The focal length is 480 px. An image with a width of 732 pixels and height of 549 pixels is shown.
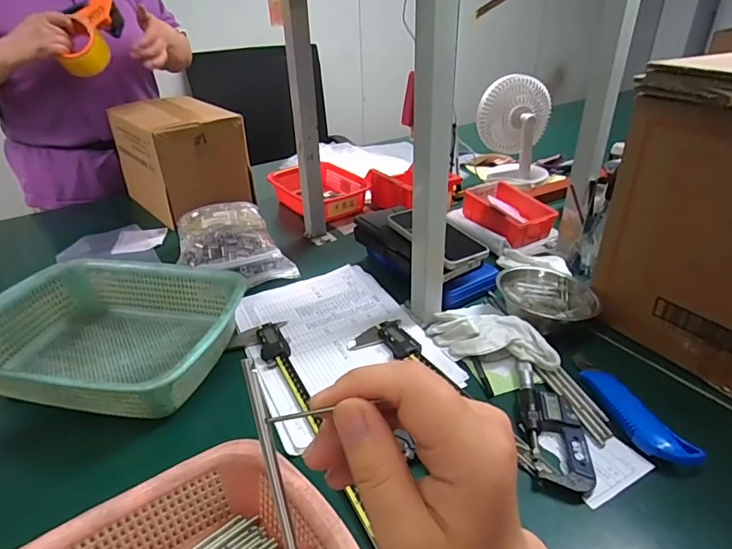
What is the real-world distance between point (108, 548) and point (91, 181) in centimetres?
86.9

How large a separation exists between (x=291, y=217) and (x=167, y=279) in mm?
390

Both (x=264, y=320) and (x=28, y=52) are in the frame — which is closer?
(x=264, y=320)

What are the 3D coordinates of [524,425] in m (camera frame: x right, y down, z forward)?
(0.158, 0.151, 0.476)

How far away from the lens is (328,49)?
69.16 inches

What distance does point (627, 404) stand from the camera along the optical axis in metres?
0.478

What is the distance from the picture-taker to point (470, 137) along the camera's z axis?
44.79 inches

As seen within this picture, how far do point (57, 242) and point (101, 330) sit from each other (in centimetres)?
60.0

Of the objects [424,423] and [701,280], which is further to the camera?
[701,280]

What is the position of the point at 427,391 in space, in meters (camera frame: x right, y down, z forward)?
(0.022, 0.041, 0.168)

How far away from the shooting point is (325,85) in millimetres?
1853

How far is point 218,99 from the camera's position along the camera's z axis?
4.777ft

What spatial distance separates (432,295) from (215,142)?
513 millimetres

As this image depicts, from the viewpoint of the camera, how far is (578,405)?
0.500 meters

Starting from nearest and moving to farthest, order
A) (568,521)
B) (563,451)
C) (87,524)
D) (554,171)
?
(87,524)
(568,521)
(563,451)
(554,171)

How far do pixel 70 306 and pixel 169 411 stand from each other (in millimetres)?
275

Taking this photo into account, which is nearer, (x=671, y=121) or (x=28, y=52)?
(x=671, y=121)

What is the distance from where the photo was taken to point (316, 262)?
2.574 ft

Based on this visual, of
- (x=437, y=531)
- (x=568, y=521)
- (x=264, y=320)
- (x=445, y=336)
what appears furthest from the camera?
(x=264, y=320)

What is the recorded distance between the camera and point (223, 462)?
390 millimetres

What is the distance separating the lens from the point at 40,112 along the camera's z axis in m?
0.925

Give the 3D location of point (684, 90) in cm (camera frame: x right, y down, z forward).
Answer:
(28.7, -16.6, 42.9)

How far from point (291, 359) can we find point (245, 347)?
7.0 cm
